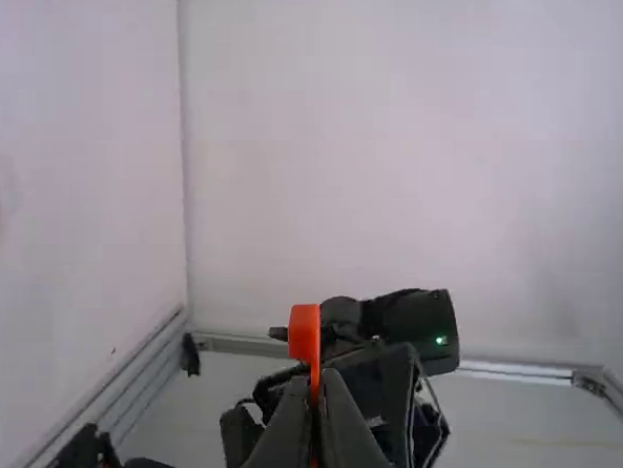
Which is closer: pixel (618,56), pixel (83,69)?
Pixel (83,69).
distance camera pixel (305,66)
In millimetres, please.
885 mm.
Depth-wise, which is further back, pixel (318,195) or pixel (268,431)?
Pixel (318,195).
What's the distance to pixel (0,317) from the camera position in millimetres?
468 mm.
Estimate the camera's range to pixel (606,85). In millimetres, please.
829 mm.
